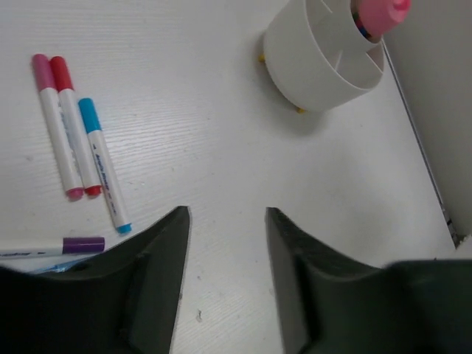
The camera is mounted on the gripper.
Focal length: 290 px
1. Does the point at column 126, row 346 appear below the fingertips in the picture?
yes
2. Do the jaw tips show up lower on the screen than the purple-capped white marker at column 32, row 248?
no
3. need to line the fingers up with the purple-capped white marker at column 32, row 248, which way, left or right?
left
